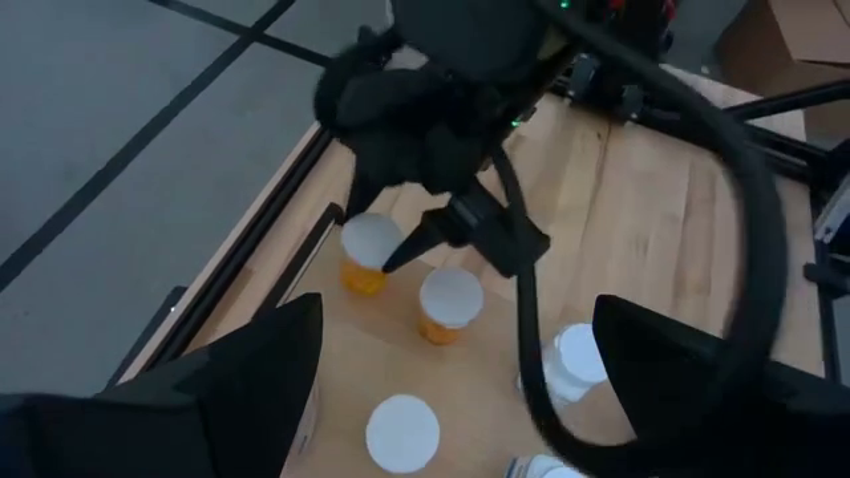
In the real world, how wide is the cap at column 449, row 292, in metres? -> The cap at column 449, row 292: about 0.045 metres.
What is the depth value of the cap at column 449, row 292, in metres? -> I'd say 0.312 metres.
